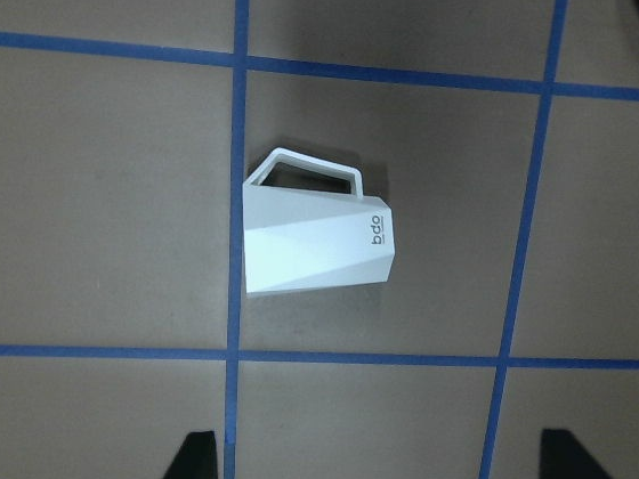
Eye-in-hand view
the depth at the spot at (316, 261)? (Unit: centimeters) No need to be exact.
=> ~38cm.
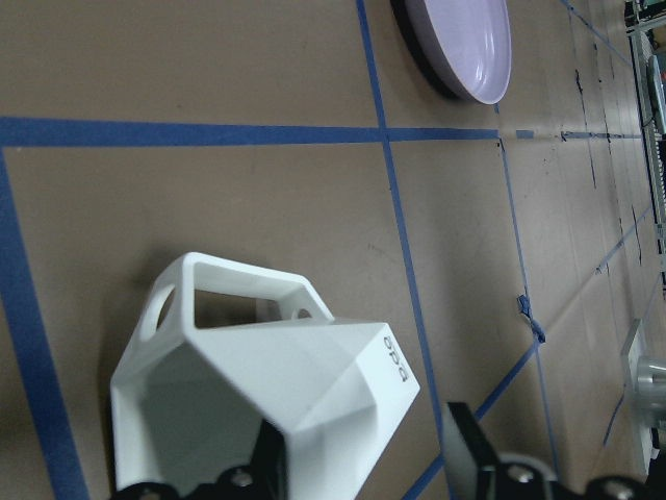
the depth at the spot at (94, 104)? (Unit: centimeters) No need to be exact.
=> ~18cm.
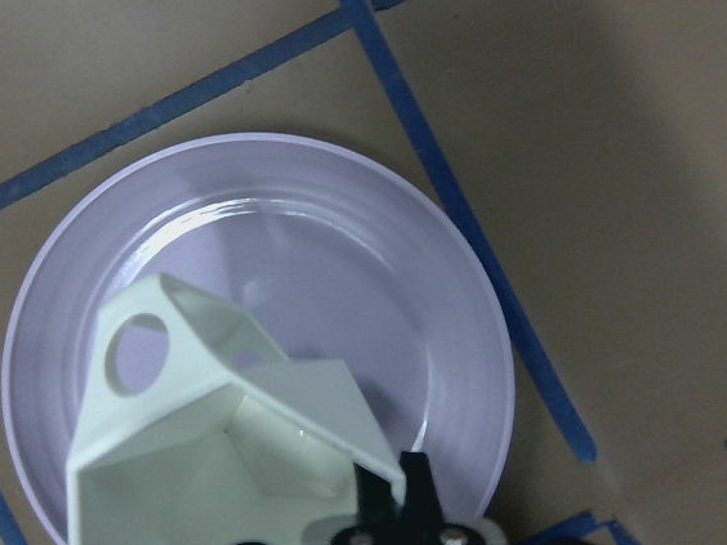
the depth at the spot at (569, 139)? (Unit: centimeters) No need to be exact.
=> ~25cm.
